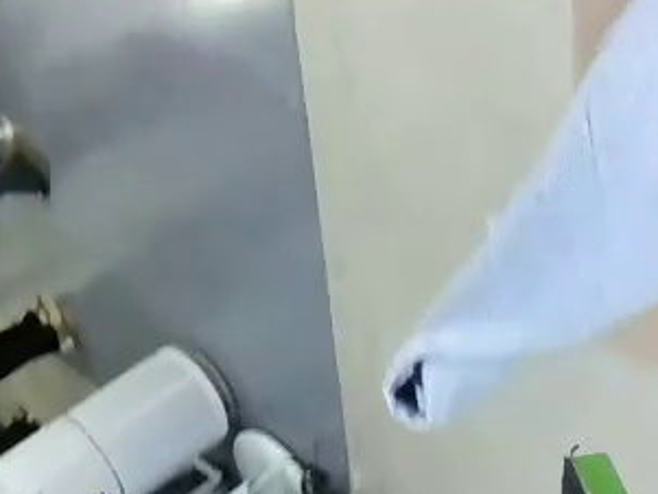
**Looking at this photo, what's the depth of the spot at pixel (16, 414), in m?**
5.050 m

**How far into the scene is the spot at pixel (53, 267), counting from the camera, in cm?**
331.7 cm

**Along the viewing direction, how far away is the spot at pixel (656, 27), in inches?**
10.0 in

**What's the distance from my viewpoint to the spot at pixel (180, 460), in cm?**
264.7 cm

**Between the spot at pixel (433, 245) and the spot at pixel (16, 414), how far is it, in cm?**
424.2 cm

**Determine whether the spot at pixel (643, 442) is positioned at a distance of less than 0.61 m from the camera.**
No

